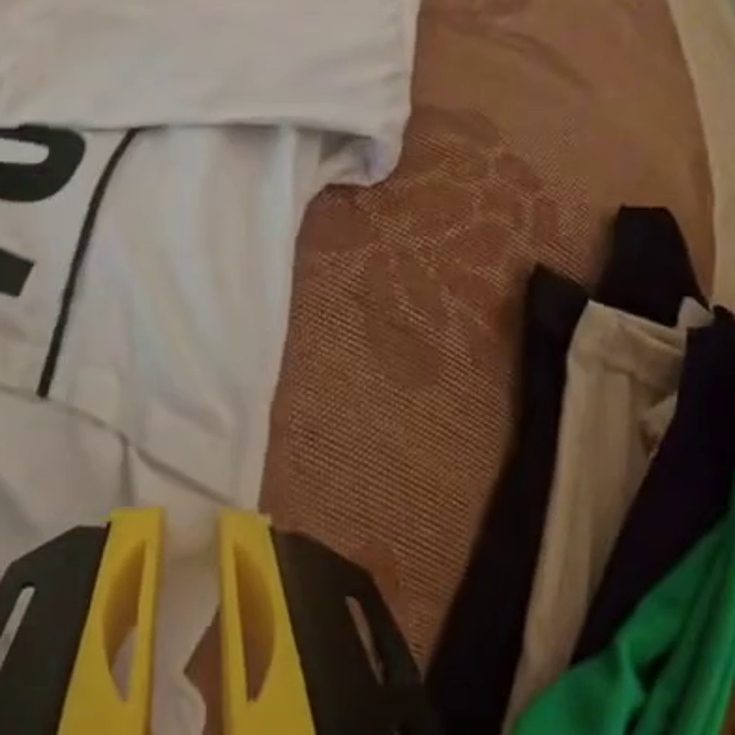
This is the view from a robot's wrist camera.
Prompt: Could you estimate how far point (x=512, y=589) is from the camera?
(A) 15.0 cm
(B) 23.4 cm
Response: (B) 23.4 cm

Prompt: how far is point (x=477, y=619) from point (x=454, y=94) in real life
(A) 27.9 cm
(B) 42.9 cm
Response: (A) 27.9 cm

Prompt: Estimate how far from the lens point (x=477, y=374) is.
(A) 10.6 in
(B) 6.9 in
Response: (A) 10.6 in

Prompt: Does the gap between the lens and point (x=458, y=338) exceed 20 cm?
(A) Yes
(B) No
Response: (A) Yes

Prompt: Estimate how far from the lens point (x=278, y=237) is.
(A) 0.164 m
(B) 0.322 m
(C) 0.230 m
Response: (C) 0.230 m

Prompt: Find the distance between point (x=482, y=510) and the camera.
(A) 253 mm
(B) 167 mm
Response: (A) 253 mm

